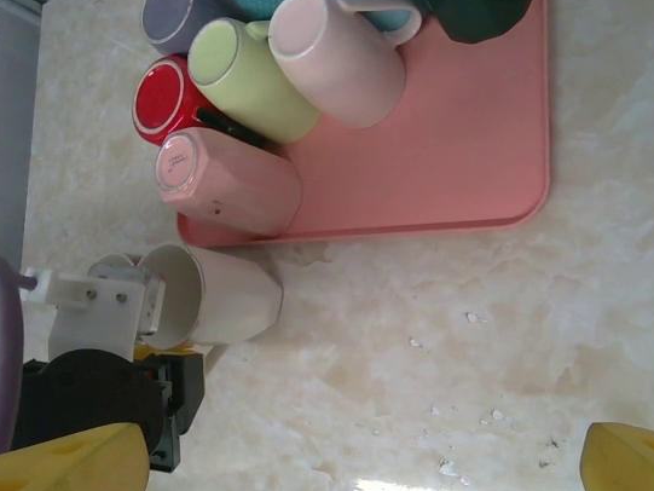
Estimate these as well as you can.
[request] Cropping steadily from the left border, which object starts losing pixels first: the dark green mug at pixel column 478, row 5 or the pale pink mug at pixel column 343, row 63?
[reply] the pale pink mug
[request] If I poke the dark green mug at pixel column 478, row 5 on its left side, will it slide toward the centre of the photo?
[reply] no
